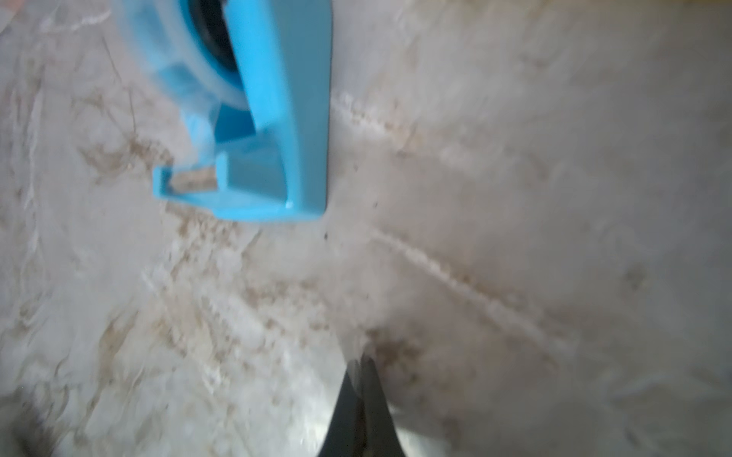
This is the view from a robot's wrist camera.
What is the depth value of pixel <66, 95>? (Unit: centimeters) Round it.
22 centimeters
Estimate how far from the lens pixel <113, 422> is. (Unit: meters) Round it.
0.17 meters
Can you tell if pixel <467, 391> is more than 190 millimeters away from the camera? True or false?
false
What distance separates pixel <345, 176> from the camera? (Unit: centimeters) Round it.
10 centimeters
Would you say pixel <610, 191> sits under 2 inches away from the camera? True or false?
false
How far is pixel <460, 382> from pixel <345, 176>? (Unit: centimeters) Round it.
8 centimeters
